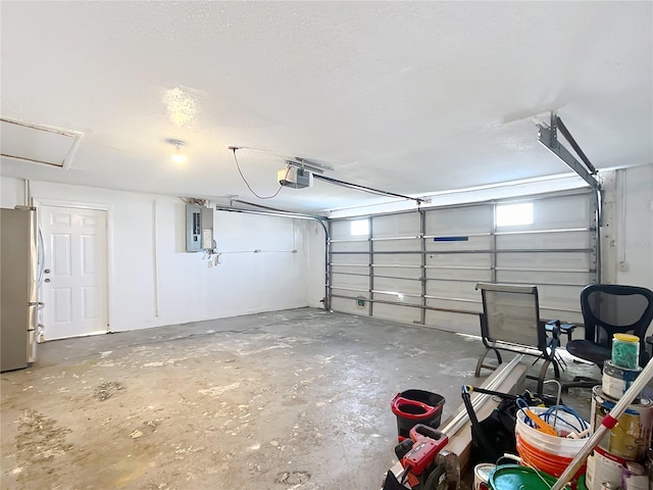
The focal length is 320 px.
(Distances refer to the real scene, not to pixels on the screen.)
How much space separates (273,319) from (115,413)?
391cm

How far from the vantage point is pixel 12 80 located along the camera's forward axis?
1.88m

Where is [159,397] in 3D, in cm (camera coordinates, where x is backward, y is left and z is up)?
(-284, 148, -136)

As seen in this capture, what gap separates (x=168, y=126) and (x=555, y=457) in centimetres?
319

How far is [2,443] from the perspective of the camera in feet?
7.02

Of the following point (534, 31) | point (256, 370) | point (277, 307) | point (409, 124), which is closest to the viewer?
point (534, 31)

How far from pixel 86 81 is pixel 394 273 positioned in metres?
5.45

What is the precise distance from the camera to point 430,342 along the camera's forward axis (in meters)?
4.68

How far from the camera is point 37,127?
253 centimetres

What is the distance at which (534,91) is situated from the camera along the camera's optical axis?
2035 millimetres

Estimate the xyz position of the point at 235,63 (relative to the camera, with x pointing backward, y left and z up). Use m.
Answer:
(-1.73, 0.50, 0.98)

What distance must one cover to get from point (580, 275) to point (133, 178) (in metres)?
6.18

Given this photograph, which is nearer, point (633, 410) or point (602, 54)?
point (633, 410)

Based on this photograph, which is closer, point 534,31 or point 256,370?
point 534,31

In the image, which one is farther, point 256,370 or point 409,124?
point 256,370

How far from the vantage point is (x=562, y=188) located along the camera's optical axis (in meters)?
4.32

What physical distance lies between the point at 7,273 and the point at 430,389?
4600mm

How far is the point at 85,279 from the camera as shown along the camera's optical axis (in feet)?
16.2

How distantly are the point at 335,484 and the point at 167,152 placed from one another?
3.19 meters

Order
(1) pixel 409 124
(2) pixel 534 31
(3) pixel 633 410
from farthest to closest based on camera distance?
(1) pixel 409 124 > (2) pixel 534 31 > (3) pixel 633 410

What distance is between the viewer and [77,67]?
1782 mm

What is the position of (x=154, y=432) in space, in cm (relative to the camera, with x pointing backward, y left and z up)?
(-229, 123, -134)

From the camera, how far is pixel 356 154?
10.9ft
